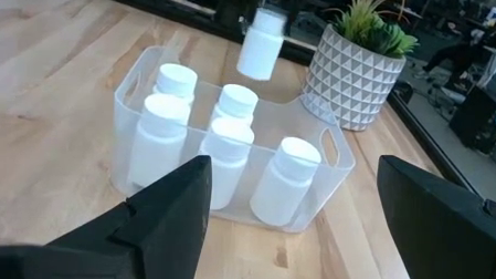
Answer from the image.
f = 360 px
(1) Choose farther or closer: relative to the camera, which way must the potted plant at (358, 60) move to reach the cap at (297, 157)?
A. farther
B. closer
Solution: B.
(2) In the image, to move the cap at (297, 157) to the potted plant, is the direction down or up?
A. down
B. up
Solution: B.
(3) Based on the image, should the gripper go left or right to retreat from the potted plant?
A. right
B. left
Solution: B.
